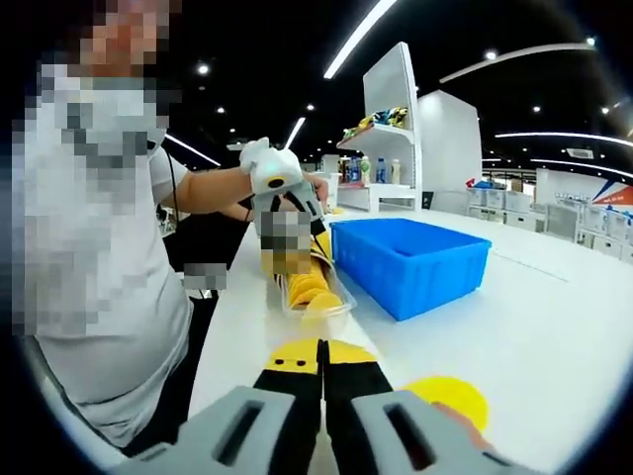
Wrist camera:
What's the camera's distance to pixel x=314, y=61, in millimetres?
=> About 2199 millimetres.
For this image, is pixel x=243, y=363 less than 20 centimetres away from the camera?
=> Yes.
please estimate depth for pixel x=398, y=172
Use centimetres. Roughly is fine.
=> About 125 centimetres.
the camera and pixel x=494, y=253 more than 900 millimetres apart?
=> No.
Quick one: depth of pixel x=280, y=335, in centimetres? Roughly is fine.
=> About 19 centimetres.
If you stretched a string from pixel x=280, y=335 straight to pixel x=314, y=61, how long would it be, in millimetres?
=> About 3337 millimetres.
